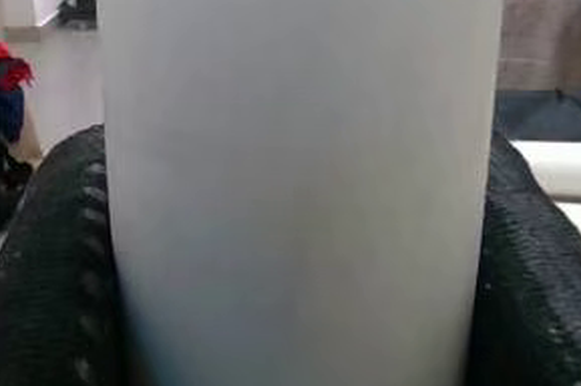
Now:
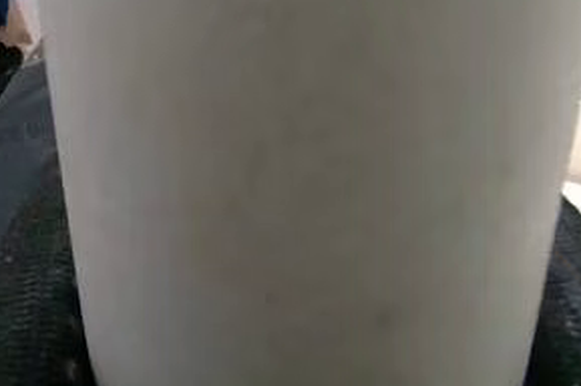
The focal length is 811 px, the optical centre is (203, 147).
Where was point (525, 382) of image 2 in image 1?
on the gripper
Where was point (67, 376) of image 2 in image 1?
on the gripper
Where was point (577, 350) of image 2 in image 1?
on the gripper
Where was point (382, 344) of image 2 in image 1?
out of view
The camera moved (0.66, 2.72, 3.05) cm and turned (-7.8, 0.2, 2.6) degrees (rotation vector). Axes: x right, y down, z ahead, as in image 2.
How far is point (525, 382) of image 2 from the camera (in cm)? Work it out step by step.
In image 1: it moves with the camera, so can't triangulate
Estimated depth ≈ 6.3 cm
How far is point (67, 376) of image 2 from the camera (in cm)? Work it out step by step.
In image 1: it moves with the camera, so can't triangulate
Estimated depth ≈ 6.0 cm
